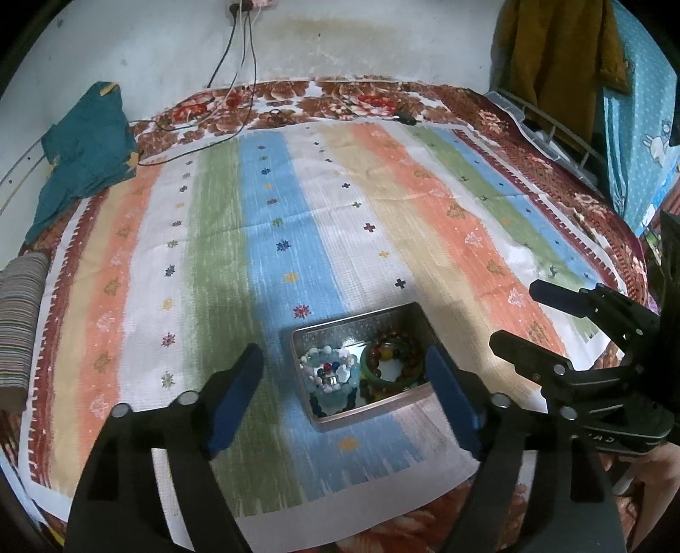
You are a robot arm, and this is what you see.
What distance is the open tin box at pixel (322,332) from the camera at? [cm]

26.0 centimetres.

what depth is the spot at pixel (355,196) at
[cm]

46.9 centimetres.

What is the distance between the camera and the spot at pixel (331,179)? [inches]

19.7 inches.

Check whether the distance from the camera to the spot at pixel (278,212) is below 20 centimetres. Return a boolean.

False

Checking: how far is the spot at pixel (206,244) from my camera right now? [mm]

380 millimetres.

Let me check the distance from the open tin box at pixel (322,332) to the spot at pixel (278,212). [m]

0.262 metres.

